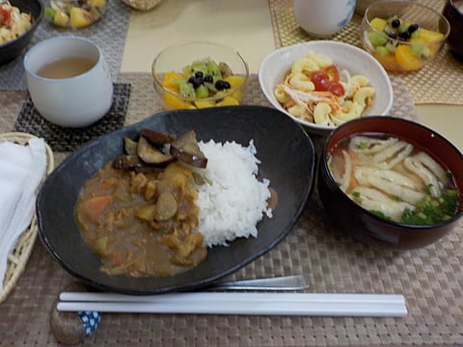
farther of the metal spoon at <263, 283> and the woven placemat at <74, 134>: The woven placemat.
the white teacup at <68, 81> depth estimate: 60.5 cm.
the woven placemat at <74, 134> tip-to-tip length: 11.3 cm.
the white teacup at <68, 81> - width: 8.0 cm.
